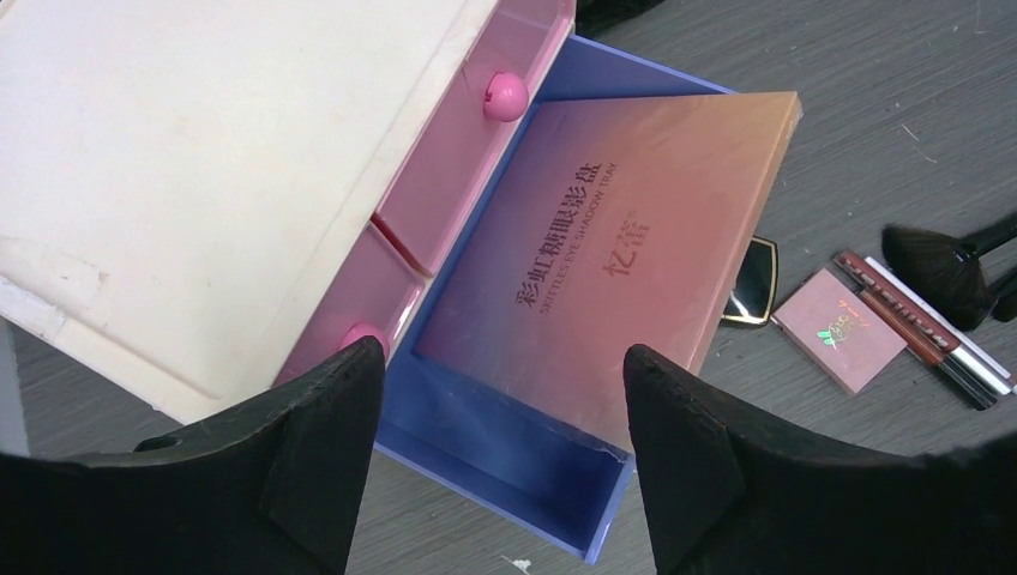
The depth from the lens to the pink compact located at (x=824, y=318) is 36 centimetres.
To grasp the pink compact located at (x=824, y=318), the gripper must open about 7 centimetres.
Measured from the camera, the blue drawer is 28 centimetres away.
